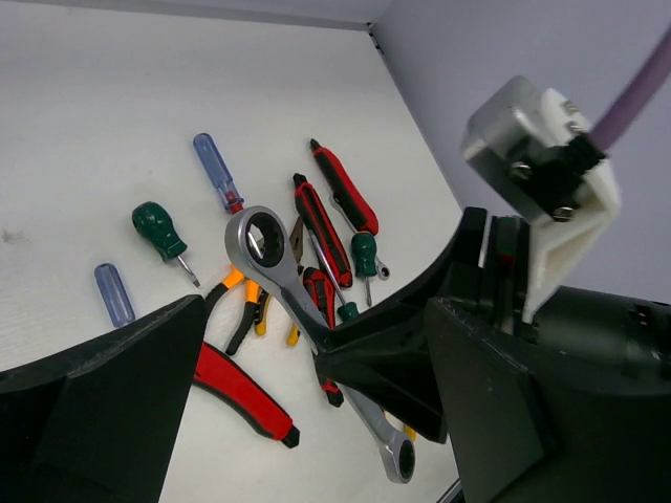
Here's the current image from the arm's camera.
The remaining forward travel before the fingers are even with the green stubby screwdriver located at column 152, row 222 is 0.191 m.
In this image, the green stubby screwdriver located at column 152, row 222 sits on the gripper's left.
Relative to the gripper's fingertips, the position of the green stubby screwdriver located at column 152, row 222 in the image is higher.
